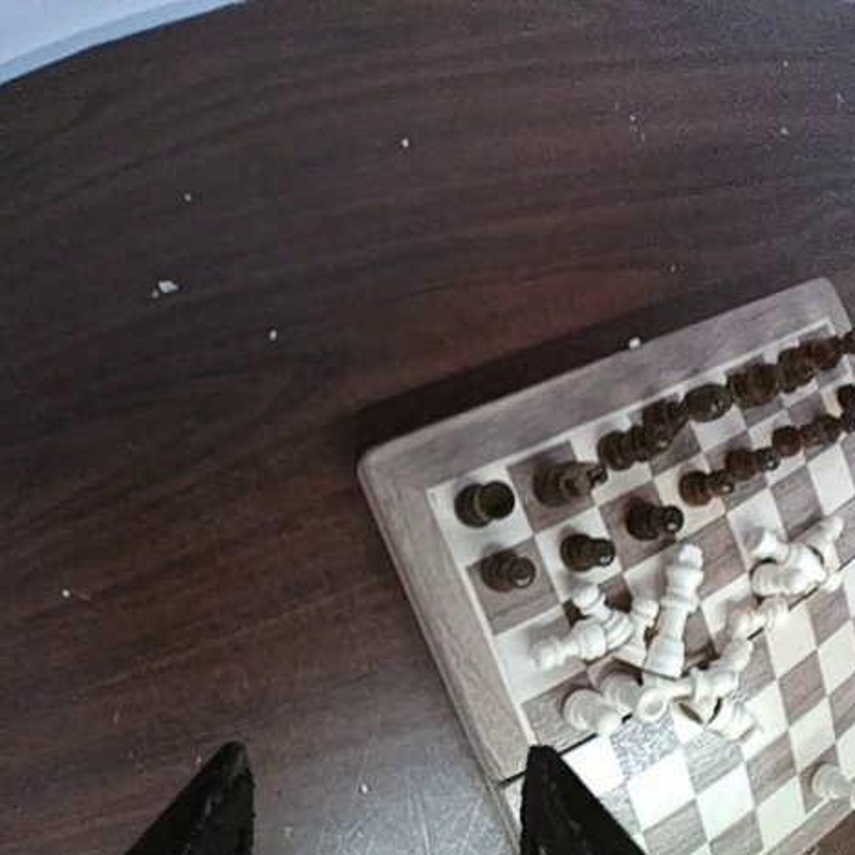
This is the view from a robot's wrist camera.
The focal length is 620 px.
- Quick sanity check: is the white pawn at (583, 641) closer than 9 cm to the end effector tips?
- no
- Quick sanity check: is the cream-white turned pawn at (588, 595) closer than 34 cm to the end effector tips?
- yes
- Quick sanity check: is the board at (482, 630) closer than 30 cm to the end effector tips?
- yes
